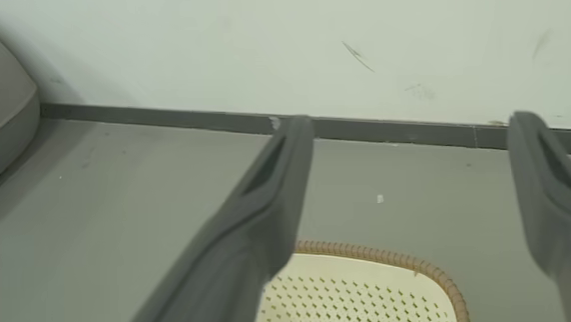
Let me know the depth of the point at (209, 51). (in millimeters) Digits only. 788
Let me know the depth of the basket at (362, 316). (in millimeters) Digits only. 528
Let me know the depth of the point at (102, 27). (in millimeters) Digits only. 873
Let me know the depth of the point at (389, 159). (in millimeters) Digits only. 727
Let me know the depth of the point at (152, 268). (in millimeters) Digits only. 761
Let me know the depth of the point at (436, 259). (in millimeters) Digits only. 587
